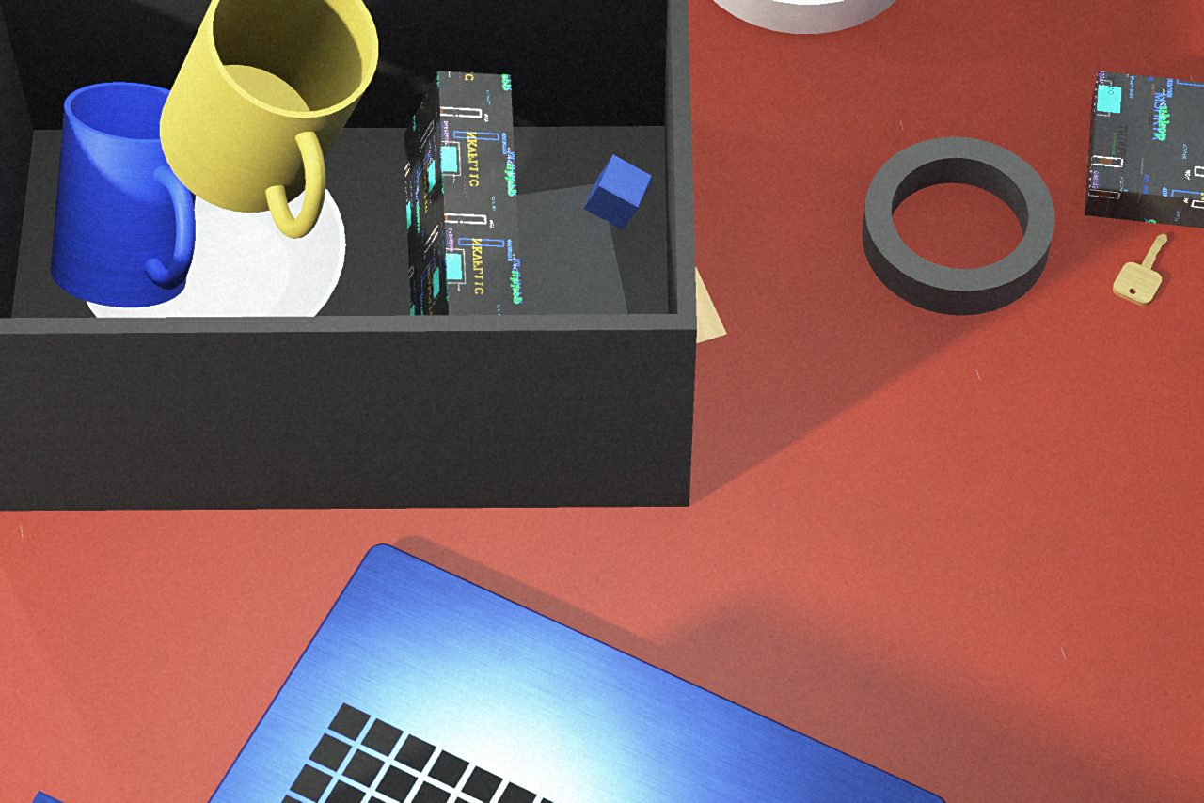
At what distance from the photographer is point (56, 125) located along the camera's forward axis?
1.719 metres

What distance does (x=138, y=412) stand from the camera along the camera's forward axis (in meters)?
1.509

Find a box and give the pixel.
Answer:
[463, 198]

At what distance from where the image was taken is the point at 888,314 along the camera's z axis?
165.7 cm

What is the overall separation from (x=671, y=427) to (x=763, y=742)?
0.165m

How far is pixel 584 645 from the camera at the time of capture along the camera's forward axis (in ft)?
5.034

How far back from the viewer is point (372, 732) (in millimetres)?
1507

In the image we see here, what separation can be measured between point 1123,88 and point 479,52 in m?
0.367

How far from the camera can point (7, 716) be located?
60.12 inches

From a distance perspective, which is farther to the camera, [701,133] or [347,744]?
[701,133]

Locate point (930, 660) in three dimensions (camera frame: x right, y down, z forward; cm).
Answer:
(16.9, 13.3, 154.3)

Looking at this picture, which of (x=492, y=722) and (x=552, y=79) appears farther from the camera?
(x=552, y=79)

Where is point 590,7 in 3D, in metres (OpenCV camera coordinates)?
(-0.006, -0.215, 1.633)

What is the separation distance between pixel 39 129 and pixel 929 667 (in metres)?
0.600

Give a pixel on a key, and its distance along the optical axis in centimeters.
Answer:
[1140,277], 166.5 centimeters

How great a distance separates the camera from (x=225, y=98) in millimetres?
1459

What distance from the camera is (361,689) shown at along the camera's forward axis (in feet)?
4.991

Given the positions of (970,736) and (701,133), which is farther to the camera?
(701,133)

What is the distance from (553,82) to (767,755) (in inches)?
16.43
